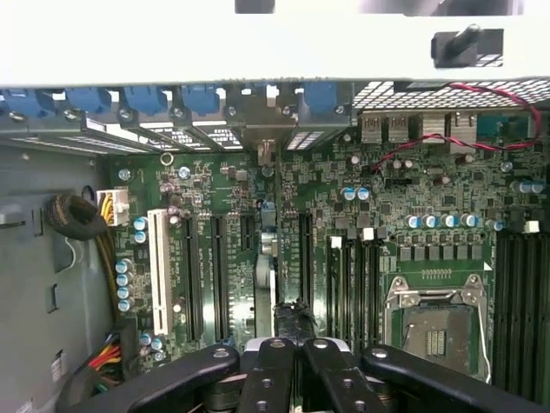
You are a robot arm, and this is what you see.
the spot at pixel (89,23) camera depth:
8.7 centimeters
depth to the spot at pixel (72,49):
8.8 centimeters
the spot at pixel (301,104) distance from viewpoint:
12.9 centimeters
camera distance the spot at pixel (217,249) minus the spot at pixel (371,112):
3.5 centimeters
